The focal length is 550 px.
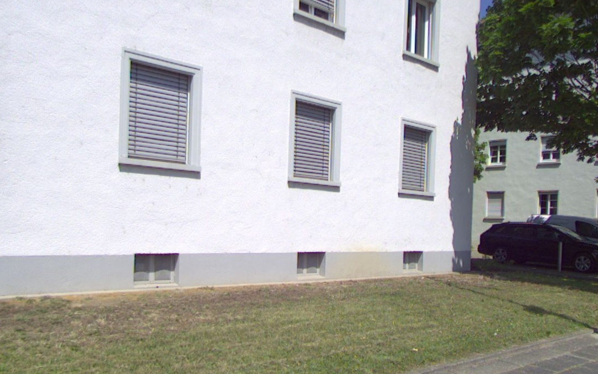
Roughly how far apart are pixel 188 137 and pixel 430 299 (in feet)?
15.5

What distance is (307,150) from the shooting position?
10853 millimetres

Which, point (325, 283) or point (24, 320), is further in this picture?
point (325, 283)

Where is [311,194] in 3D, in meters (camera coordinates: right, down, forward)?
(0.22, 0.14, 10.70)

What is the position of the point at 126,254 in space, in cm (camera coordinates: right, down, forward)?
(-257, 97, 801)

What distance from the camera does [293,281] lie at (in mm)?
10039

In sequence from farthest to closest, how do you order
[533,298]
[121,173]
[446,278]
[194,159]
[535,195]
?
[535,195], [446,278], [533,298], [194,159], [121,173]

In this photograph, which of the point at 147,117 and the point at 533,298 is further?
the point at 533,298

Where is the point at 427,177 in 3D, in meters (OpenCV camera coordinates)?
(3.10, -0.21, 13.56)

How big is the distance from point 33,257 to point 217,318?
272cm

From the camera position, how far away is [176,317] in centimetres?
632

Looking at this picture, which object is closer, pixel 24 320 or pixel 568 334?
pixel 24 320

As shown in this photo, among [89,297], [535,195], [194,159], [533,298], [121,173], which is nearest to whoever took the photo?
[89,297]

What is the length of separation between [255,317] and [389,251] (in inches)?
249

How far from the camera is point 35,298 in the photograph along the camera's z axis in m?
6.58

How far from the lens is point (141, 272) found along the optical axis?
8324 mm

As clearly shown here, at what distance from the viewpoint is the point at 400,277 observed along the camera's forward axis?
38.6 feet

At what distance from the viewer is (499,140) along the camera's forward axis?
33.8m

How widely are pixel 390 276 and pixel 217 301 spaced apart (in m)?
5.45

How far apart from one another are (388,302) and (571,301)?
396 centimetres

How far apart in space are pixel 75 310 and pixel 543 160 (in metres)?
30.2

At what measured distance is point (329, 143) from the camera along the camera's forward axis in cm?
1124

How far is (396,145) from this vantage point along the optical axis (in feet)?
41.2
